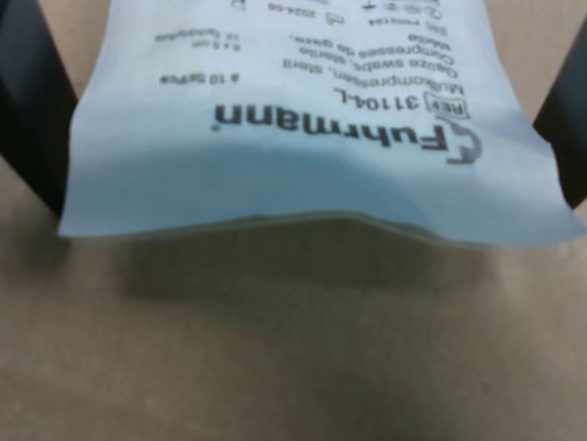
> Depth of the spot at pixel (375, 374) from the viewer (cm)? Digits only.
10.3
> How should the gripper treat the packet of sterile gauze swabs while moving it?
Hold it gently but securely so the wrapper doesn't tear and the contents stay sterile.
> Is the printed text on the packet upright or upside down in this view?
Upside down
> From the camera, how far is the cotton packet at (304, 128) (cm)? Digits only.
8.9
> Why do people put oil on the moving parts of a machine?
Oil reduces friction, so the parts move smoothly and wear out more slowly.
> What is the distance between the spot at pixel (375, 374) and the cotton packet at (304, 128), measured point to point (cm)? Digits only.
4.2
> Verify: the spot at pixel (410, 1) has smaller depth from the camera than the spot at pixel (552, 230). Reply YES or NO.
NO
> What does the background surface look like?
It is a plain, brownish surface that looks blurry in the photo.
